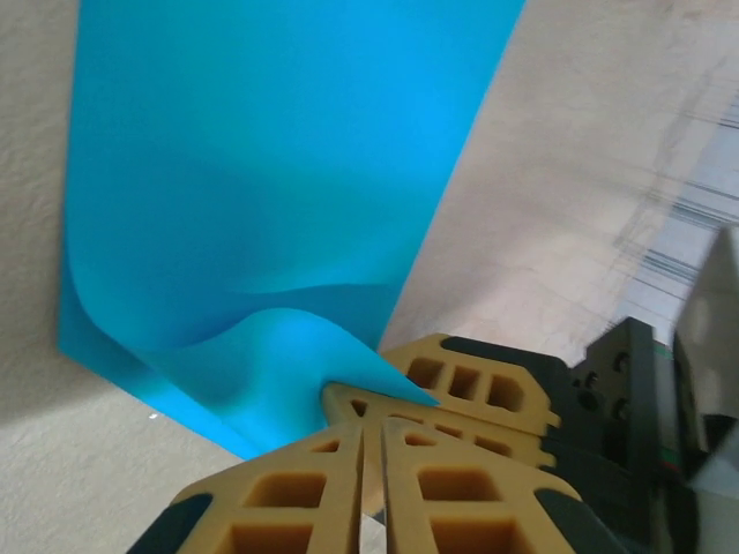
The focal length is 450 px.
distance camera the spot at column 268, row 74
8.1 cm
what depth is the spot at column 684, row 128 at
36.8 cm
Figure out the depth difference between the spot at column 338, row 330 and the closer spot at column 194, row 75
4.3 cm
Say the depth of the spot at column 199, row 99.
7.4 cm
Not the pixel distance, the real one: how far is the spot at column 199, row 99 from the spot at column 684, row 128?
42.5 cm
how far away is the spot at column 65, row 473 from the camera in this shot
8.9 cm
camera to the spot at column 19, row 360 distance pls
7.2 cm
